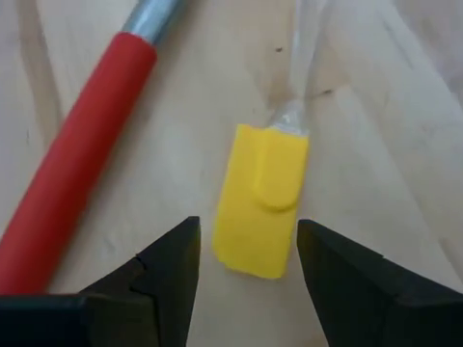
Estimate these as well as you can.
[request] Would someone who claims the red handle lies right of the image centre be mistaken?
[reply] yes
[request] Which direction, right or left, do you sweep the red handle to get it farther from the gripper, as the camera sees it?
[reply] left
